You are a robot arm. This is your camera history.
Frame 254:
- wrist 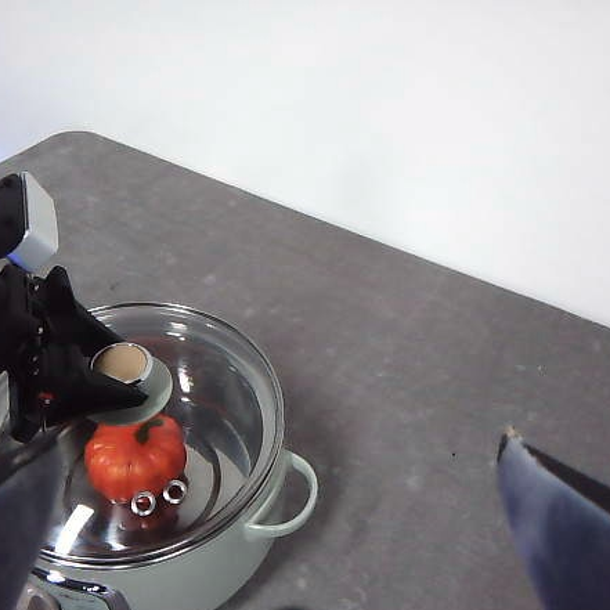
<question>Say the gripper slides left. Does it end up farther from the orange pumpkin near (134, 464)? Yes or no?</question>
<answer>no</answer>
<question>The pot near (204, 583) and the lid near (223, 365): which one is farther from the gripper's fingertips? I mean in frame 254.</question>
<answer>the lid</answer>
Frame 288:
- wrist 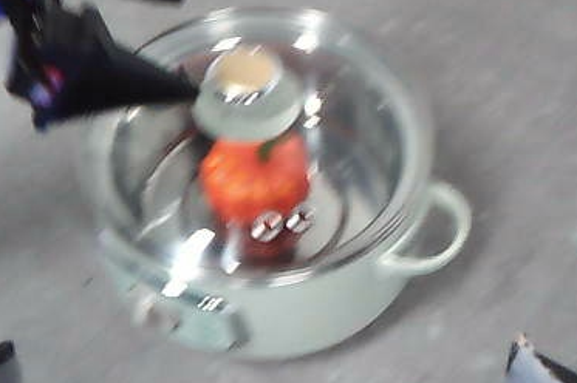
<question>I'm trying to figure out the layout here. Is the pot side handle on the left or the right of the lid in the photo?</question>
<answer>right</answer>
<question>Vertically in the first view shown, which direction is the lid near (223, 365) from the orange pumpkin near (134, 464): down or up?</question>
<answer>up</answer>
